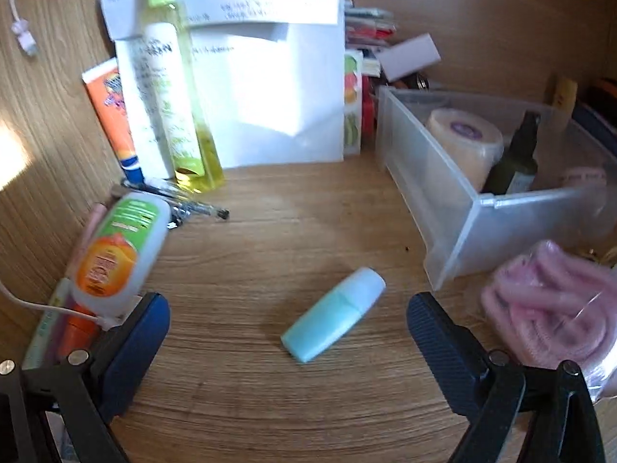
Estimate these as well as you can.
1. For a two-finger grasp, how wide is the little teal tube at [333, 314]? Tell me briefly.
Maybe 0.025 metres.
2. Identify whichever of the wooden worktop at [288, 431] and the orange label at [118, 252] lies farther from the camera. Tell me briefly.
The orange label sits farther back.
